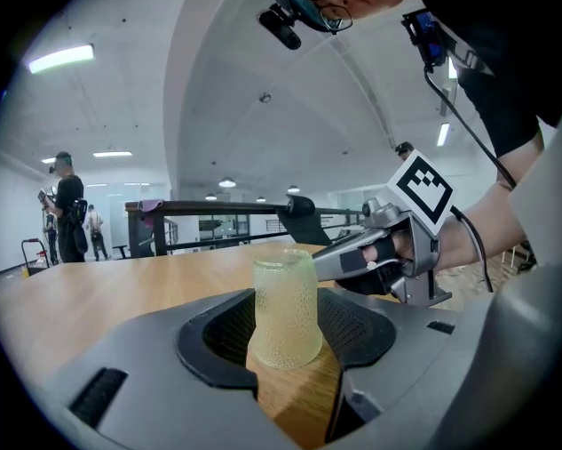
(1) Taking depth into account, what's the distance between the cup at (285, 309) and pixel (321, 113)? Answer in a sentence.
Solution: My estimate is 3.57 m.
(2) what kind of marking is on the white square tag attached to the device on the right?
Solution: a black and white fiducial-style pattern
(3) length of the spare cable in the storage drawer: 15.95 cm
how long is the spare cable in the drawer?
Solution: 15.95 cm
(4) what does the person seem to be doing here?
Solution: they seem to be using hand-held grippers to pick up or handle a cup on a table.
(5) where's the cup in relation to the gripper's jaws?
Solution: it's between the two black jaws of the gripper.
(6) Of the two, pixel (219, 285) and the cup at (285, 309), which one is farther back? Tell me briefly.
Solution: Pixel (219, 285).
